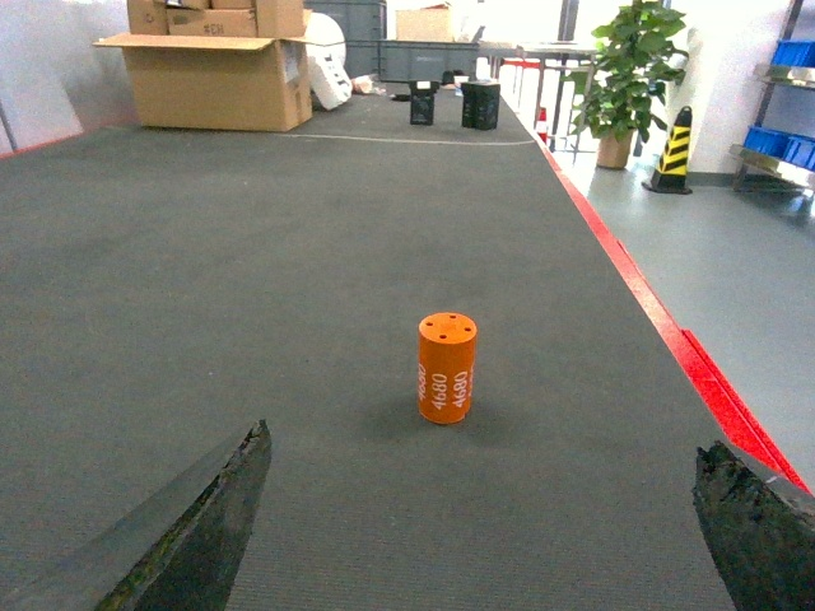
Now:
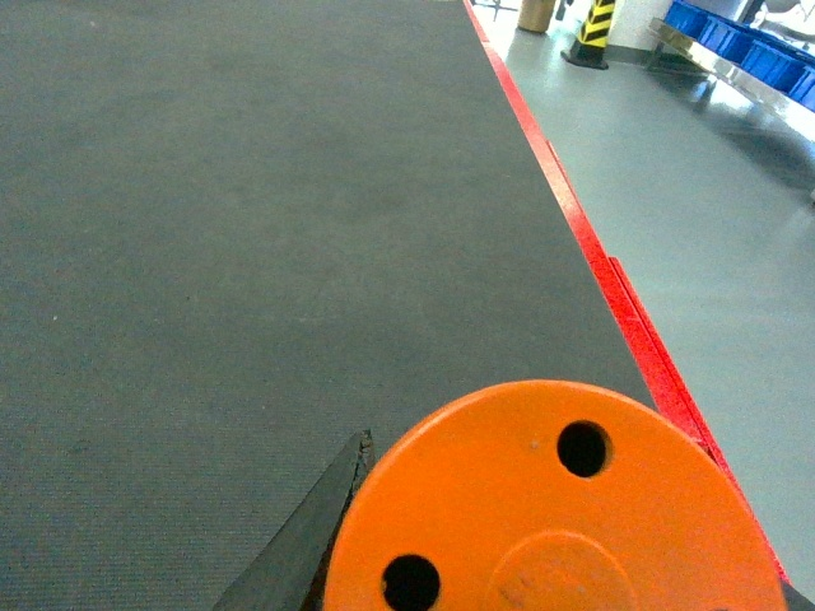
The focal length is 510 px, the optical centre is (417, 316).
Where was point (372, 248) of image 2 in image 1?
hidden
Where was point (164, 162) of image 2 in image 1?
[292, 269]
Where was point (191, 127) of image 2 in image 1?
[313, 245]
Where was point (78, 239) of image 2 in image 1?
[228, 322]
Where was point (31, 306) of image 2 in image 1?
[194, 365]
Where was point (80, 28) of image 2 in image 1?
[236, 186]
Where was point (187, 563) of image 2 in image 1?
[300, 547]
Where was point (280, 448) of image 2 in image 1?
[378, 468]
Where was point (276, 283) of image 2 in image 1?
[377, 350]
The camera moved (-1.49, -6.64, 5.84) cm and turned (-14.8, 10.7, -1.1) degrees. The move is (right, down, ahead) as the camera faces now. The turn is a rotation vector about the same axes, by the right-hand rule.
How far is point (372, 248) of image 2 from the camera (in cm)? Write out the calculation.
Same point in image 1: hidden, so can't triangulate
Estimated depth: about 45.8 cm
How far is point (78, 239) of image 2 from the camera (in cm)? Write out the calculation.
Same point in image 1: (228, 322)
Lens distortion: small
Corrected for the turn = (228, 322) rotated by (14.8, -10.7, 1.1) degrees = (102, 176)
Disparity in y = 176 - 239 = -63 px
Pixels from centre = 176 - 316 = -140 px
Depth = (focal length * move down - pixels from centre * move ahead) / disparity = (510 * (-6.64) - (-140) * 5.84) / (-63) = (-3386.4 - (-817.6)) / (-63) = -2568.8 / (-63) = 40.8 cm
